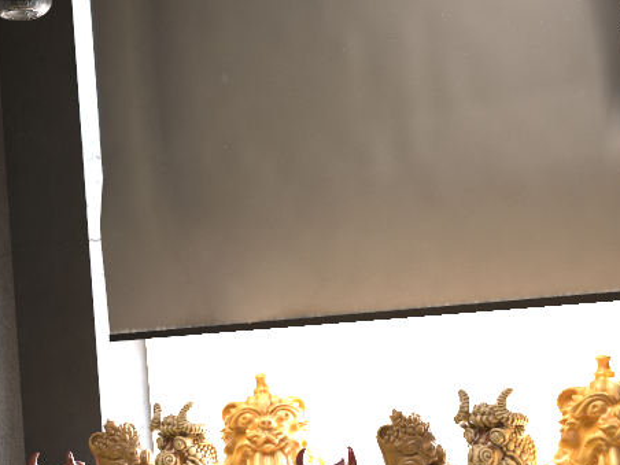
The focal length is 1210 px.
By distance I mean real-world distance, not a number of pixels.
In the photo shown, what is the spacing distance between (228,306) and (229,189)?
1.39 ft

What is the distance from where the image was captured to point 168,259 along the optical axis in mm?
4594

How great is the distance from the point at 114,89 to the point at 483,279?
174cm

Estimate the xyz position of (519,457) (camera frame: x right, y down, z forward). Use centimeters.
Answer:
(54, 58, 311)

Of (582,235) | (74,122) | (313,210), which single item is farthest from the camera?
(74,122)

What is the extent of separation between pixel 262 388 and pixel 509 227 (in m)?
0.93

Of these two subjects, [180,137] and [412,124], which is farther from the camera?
[180,137]

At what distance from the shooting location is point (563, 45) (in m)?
3.71

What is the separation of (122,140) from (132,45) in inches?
14.3

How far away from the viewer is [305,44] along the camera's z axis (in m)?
4.26

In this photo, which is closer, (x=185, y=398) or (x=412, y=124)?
(x=412, y=124)

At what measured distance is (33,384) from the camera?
16.4ft

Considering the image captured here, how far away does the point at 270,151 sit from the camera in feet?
14.2

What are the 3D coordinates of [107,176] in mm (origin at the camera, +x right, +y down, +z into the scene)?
(-783, -218, 4787)

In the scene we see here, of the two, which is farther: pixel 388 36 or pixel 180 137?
pixel 180 137

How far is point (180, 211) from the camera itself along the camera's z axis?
15.0ft

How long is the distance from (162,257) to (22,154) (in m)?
0.86

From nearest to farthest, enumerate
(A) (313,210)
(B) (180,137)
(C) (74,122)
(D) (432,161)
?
1. (D) (432,161)
2. (A) (313,210)
3. (B) (180,137)
4. (C) (74,122)

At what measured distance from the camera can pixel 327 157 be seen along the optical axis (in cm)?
420

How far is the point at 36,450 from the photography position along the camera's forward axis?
4985 mm

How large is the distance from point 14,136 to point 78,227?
52 centimetres

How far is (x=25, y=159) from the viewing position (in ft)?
16.5

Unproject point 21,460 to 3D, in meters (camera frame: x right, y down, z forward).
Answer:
(-1.16, 0.92, 5.00)
